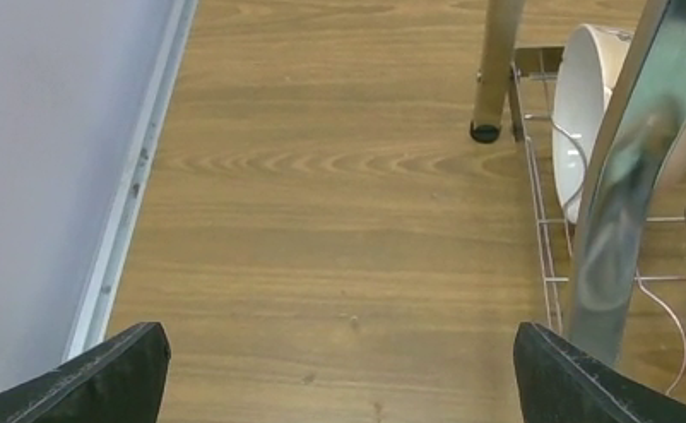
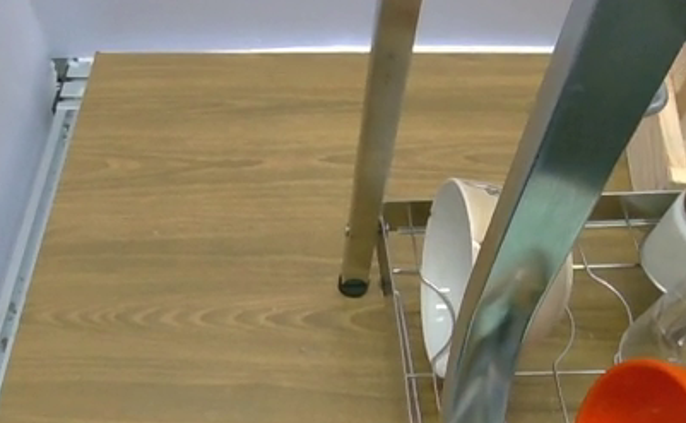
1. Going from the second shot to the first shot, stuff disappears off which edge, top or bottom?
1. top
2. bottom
1
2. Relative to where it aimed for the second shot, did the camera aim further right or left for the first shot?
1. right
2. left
2
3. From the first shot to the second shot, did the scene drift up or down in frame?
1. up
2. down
2
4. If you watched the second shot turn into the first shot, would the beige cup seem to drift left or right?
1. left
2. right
2
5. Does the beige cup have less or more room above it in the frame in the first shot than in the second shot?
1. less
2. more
1
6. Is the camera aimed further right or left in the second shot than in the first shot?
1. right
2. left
1
